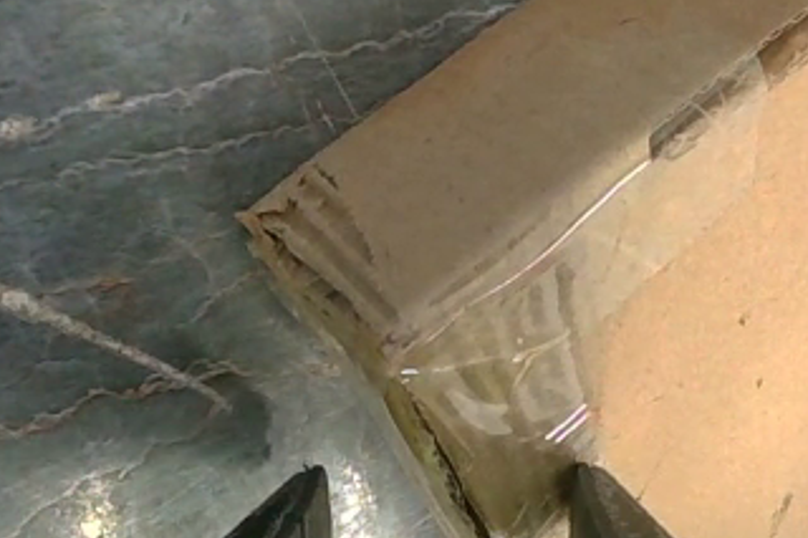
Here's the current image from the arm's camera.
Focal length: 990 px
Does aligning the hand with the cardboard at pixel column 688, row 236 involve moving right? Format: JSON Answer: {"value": true}
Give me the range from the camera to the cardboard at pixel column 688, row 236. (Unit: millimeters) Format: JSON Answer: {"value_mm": 128}
